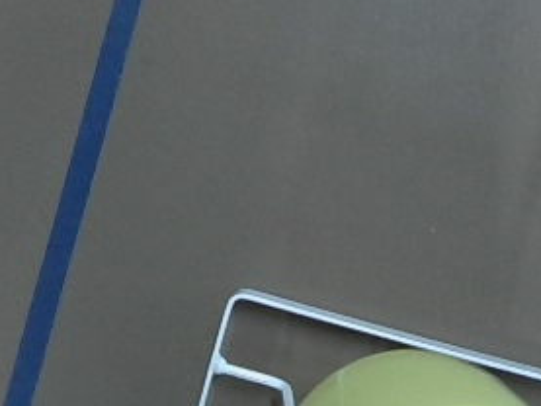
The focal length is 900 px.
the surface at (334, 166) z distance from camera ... 325 millimeters
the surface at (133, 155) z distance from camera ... 330 millimeters
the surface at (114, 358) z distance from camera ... 331 millimeters
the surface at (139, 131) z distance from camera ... 329 millimeters
